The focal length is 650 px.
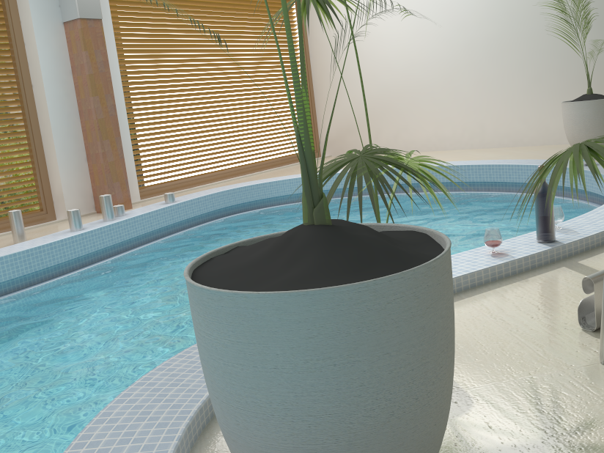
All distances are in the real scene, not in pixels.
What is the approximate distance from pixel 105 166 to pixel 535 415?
251 inches

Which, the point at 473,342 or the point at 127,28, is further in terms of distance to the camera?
the point at 127,28

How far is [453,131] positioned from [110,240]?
19.4 ft

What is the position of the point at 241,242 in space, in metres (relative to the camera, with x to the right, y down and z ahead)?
(-0.17, 0.05, 1.87)

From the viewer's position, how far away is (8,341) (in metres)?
4.19

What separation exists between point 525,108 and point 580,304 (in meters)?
7.39

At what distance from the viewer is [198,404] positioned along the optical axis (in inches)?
85.2

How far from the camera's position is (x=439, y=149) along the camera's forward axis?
10.3 metres

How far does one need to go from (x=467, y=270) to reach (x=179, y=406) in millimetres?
1715

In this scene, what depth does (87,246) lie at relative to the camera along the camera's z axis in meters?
6.02

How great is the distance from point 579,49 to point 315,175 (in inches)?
331

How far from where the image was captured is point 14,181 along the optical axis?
1627cm

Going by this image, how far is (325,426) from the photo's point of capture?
4.53 ft

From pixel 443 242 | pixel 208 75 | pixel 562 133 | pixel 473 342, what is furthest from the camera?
pixel 208 75

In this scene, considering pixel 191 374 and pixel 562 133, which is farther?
pixel 562 133

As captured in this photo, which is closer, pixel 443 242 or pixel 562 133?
pixel 443 242

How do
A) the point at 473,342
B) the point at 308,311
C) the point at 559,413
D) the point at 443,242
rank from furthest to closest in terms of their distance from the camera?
1. the point at 473,342
2. the point at 559,413
3. the point at 443,242
4. the point at 308,311

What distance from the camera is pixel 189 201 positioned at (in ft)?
24.2

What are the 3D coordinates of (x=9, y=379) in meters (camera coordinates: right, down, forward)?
(-1.56, 0.81, 3.54)

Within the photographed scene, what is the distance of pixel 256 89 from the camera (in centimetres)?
1067

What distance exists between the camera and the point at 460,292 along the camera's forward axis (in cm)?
321

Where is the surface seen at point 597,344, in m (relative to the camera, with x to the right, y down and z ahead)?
(1.11, 0.44, 2.43)

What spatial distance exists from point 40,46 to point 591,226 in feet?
19.6
